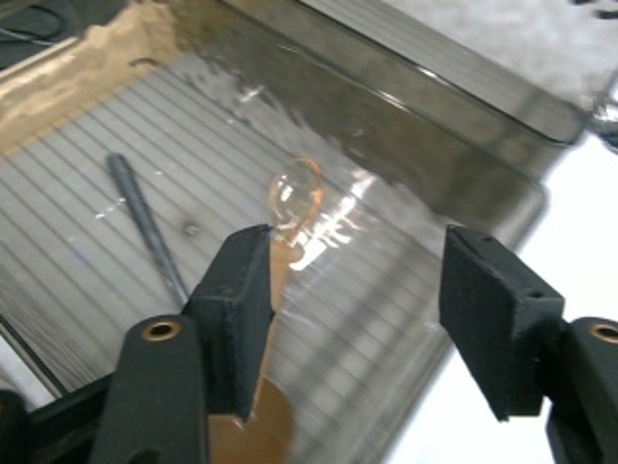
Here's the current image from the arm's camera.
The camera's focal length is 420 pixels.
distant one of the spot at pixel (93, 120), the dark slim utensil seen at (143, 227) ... The spot at pixel (93, 120)
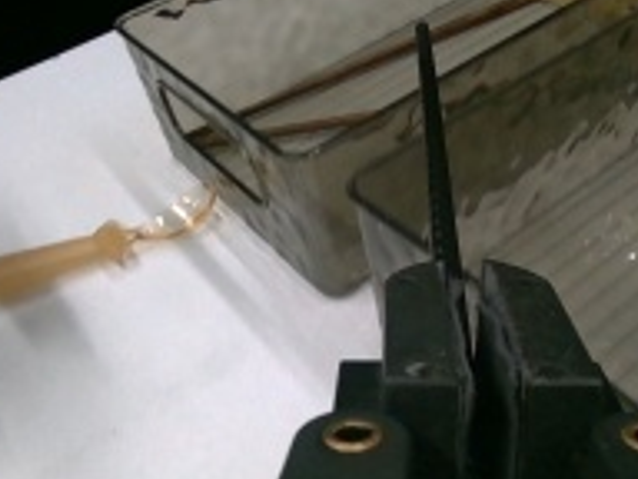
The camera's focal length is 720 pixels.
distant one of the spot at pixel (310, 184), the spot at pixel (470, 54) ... The spot at pixel (470, 54)
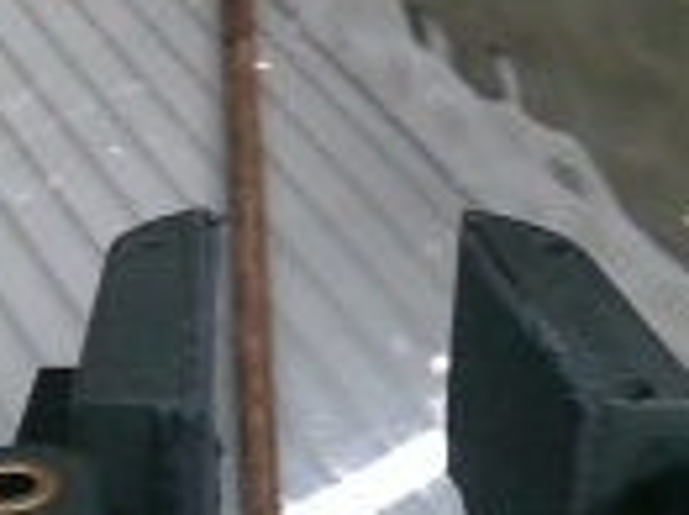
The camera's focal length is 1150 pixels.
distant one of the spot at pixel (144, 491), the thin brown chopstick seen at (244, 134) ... The thin brown chopstick seen at (244, 134)
